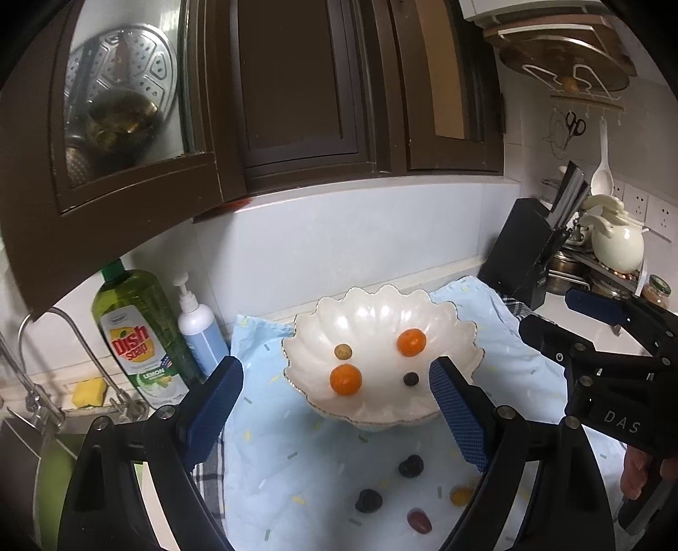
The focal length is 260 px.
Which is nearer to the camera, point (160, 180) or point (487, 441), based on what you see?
point (487, 441)

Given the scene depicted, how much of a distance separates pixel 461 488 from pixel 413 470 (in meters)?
0.067

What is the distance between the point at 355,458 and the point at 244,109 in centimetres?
61.4

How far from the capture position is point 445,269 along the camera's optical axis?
1.836 feet

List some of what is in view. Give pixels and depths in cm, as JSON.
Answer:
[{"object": "white bowl", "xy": [448, 309], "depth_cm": 40.5}, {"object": "blue cloth", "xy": [271, 441], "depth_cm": 29.0}, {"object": "dark berry", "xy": [409, 379], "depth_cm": 34.6}, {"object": "small green fruit", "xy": [342, 350], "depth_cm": 40.3}, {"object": "soap bottle", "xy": [135, 334], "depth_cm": 25.8}]

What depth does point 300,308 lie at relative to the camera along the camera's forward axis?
1.542 ft

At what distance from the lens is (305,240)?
1.369ft

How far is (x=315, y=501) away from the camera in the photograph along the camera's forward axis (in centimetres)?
21.6

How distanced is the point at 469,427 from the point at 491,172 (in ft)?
2.425

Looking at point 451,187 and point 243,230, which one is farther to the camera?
point 451,187

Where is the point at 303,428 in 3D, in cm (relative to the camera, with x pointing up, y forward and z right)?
(-18.6, 30.8, -4.3)

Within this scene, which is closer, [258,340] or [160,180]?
[160,180]

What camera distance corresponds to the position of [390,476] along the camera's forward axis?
238mm

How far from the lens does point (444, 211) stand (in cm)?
49.2

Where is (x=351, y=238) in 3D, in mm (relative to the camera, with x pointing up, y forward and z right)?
(85, 447, 26)

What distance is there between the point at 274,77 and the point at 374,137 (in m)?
0.254

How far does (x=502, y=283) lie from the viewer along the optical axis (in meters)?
0.509

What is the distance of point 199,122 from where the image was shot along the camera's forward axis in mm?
248
